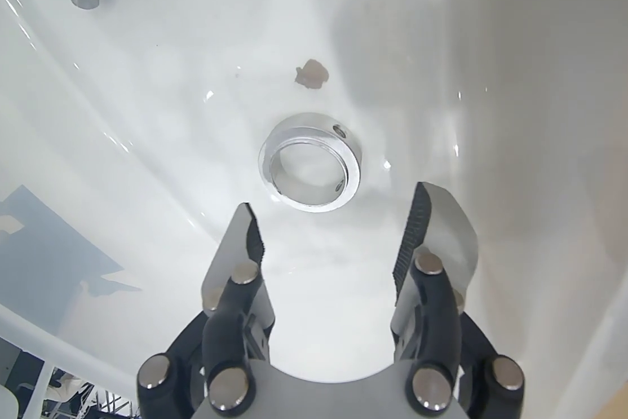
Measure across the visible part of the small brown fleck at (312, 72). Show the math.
True size ~ 1.3 cm
Edge pixels: (301, 84), (321, 65)
Apparent size = sqrt((321 - 301)**2 + (84 - 65)**2) = 28 px
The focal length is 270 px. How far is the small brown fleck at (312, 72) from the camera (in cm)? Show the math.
Distance from the camera = focal length * true size / apparent size = 270 * 1.3 / 28 = 12.5 cm
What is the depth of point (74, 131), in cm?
15.2
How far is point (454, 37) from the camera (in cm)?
10.2
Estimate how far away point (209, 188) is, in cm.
16.9
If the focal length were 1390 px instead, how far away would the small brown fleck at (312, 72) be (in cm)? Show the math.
Distance from the camera = focal length * true size / apparent size = 1390 * 1.3 / 28 = 64.5 cm
